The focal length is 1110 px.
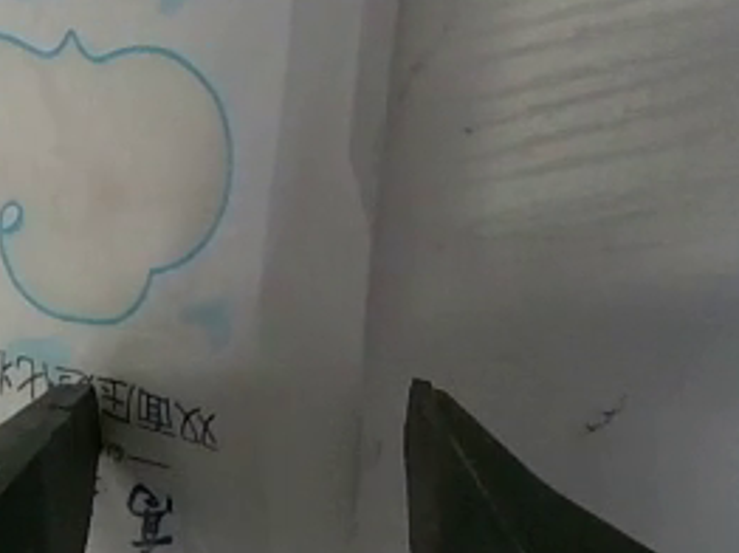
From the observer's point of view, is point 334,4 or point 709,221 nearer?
point 334,4

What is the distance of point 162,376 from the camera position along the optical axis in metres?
0.14

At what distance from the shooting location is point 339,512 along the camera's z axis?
0.14m

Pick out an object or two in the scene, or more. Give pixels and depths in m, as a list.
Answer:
- blue-print sachet (88, 162): 0.135 m

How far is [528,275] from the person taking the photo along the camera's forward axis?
162 millimetres

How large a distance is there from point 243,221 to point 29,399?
1.68 inches

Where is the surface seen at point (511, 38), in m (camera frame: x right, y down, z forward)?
(0.020, -0.034, 0.158)

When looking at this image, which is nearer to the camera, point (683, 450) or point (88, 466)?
point (88, 466)

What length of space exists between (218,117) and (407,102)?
4.5 centimetres

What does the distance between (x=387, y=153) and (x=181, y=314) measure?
48 mm

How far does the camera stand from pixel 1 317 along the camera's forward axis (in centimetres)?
14.5

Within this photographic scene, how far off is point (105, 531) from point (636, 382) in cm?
7.7

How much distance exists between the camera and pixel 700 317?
15.6 centimetres

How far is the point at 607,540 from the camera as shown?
95 millimetres

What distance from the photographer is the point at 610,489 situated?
163 mm

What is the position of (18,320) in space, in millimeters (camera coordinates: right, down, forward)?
(-47, 6, 144)

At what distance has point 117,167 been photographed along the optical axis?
0.13m
